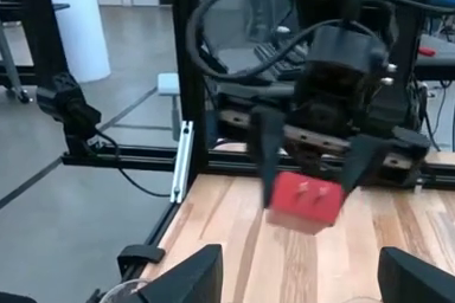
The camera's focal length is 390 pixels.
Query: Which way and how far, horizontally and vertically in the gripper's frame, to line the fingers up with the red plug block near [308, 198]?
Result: 2.0 cm to the right and 4.1 cm down
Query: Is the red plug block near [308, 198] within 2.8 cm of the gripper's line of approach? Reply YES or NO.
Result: NO
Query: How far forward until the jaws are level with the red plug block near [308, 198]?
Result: approx. 15.8 cm
